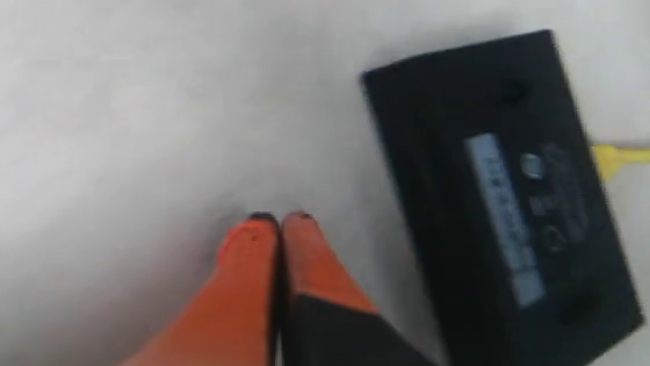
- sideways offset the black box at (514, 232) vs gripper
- 5 cm right
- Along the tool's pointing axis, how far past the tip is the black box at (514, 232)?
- approx. 1 cm
